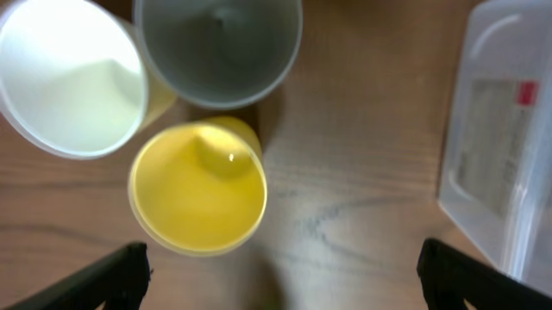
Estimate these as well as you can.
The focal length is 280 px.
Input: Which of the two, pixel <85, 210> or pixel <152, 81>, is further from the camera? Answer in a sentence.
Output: In terms of distance to the camera, between pixel <85, 210> and pixel <152, 81> the larger belongs to pixel <85, 210>.
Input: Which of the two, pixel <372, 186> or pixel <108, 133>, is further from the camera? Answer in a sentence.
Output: In terms of distance to the camera, between pixel <372, 186> and pixel <108, 133> the larger belongs to pixel <372, 186>.
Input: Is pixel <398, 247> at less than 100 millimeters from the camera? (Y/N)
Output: N
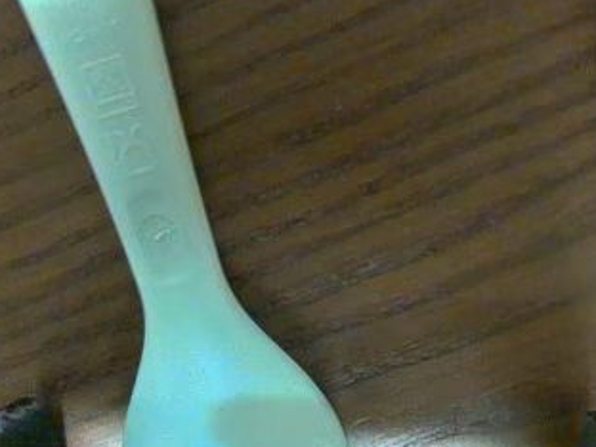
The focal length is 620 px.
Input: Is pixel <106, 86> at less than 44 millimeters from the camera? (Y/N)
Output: N
